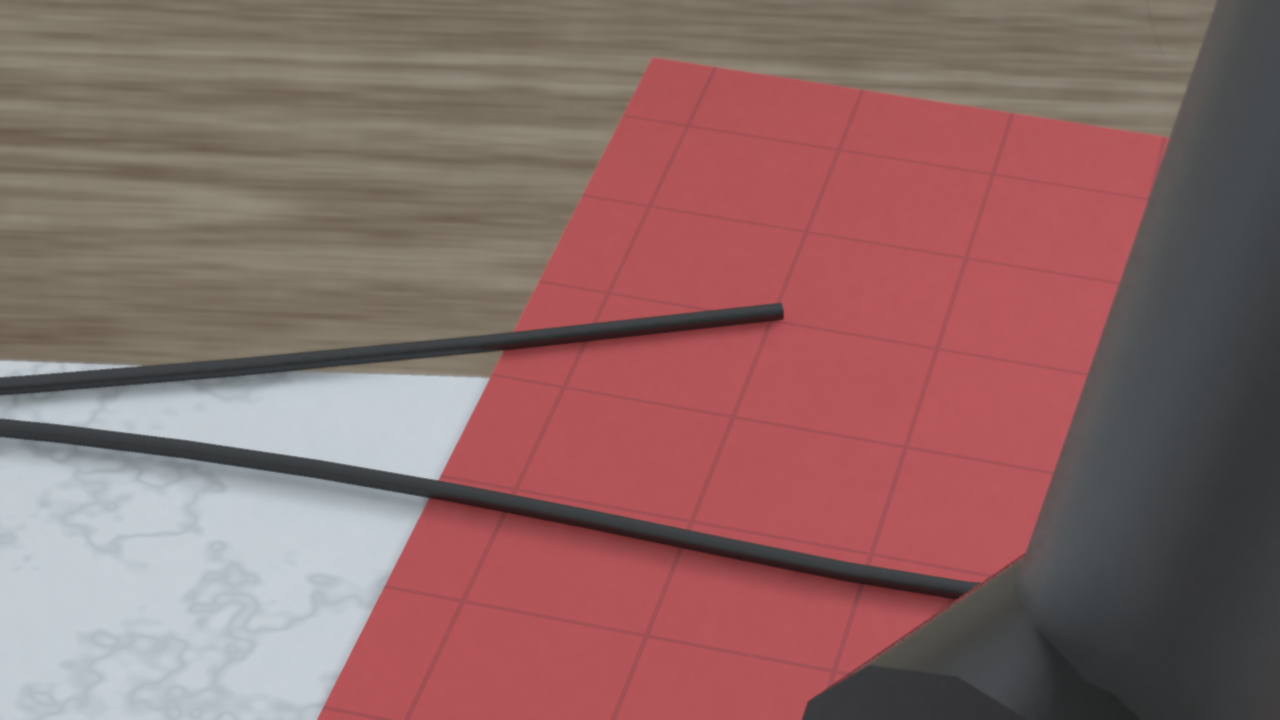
Which one is closer up, pixel (1081,377) or pixel (1248,399)? Format: JSON
=> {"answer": "pixel (1248,399)"}
How far is pixel (989,701) away from pixel (1205,92) in centimeters? Format: JSON
=> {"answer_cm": 6.3}
How do pixel (1249,296) and pixel (332,364) compare, which is closer to the camera? Format: JSON
=> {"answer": "pixel (1249,296)"}
How far back from the lens is pixel (989,701) in centimeters? Format: JSON
=> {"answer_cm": 30.4}
Give an estimate of the distance between pixel (1242,297) and pixel (1081,377). Measure in centimeters. Format: JSON
=> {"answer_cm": 31.3}
Checking: how far is pixel (1205,92) from my camera right now in centimeters? Format: JSON
=> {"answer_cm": 27.4}
Pixel (1242,297) — depth in centimeters? Format: JSON
=> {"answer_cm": 27.3}
